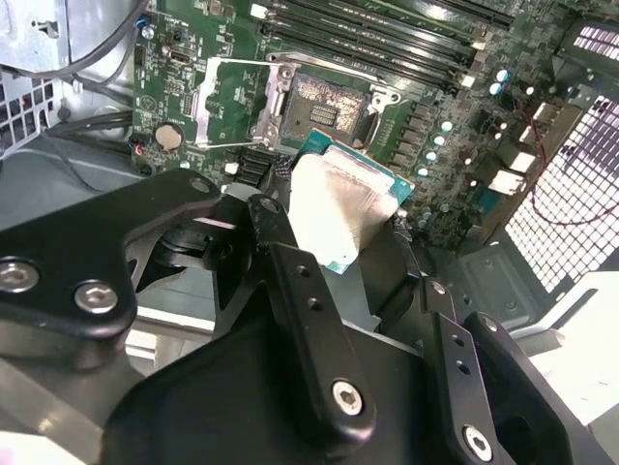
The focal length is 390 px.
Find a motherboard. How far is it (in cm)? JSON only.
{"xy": [430, 86], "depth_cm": 28.0}
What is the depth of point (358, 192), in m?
0.141
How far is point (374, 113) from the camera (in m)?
0.292
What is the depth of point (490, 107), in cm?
28.8
